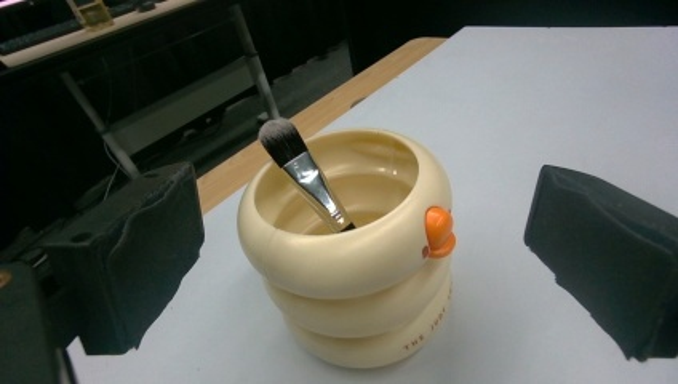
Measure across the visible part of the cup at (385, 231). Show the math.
Physical size ~ 9.6 cm
Endpoints: (273, 300), (450, 192)
Size in pixels = sqrt((450 - 273)**2 + (300 - 192)**2) = 207 px
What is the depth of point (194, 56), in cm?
159.5
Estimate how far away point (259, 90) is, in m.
1.837
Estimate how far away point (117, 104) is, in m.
1.395
